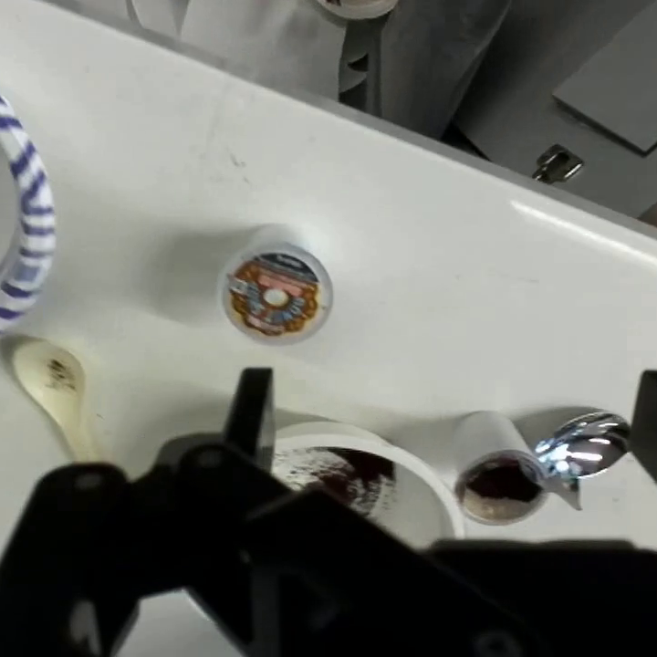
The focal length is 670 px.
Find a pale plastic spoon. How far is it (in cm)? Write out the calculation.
Pixel: (51, 375)
Opposite edges: (42, 410), (85, 379)
Apparent span = sqrt((85 - 42)^2 + (410 - 379)^2) = 53 px
Physical span: about 2.9 cm
Distance = focal length * physical span / apparent span = 670 * 2.9 / 53 = 36.7 cm
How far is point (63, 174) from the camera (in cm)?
31.9
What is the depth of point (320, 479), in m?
0.388
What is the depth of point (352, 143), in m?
0.314
